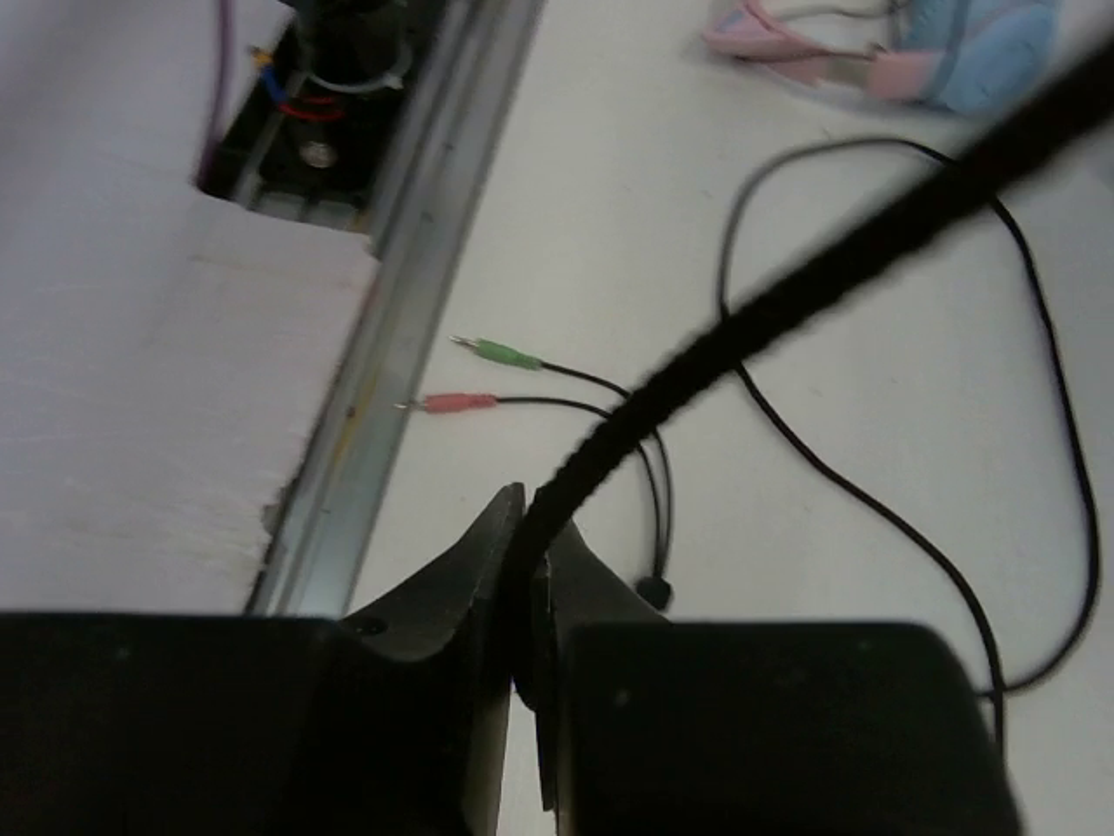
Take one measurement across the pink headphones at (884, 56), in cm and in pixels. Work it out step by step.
Actual size: about 19.2 cm
Opposite edges: (735, 56), (1046, 56)
Apparent size = 1046 - 735 = 311 px
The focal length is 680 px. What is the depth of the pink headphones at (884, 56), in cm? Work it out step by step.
Distance from the camera = focal length * actual size / apparent size = 680 * 19.2 / 311 = 42.0 cm
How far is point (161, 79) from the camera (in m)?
0.41
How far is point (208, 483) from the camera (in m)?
0.31
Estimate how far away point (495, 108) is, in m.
0.41
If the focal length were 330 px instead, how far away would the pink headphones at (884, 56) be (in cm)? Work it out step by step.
Distance from the camera = focal length * actual size / apparent size = 330 * 19.2 / 311 = 20.4 cm
